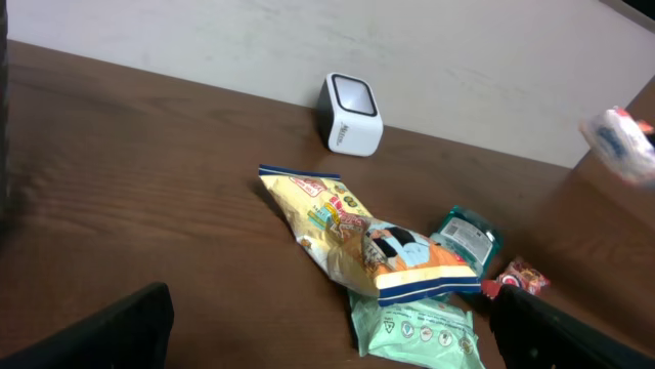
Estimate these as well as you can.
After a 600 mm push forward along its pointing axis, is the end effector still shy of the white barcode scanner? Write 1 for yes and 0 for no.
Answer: 0
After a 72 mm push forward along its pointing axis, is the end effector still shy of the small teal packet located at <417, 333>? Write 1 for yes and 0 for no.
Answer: 1
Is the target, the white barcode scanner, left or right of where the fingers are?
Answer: right
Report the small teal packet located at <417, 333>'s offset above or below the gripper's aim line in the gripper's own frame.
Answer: 149 mm down
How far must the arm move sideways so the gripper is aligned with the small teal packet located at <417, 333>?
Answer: 70 mm to the right
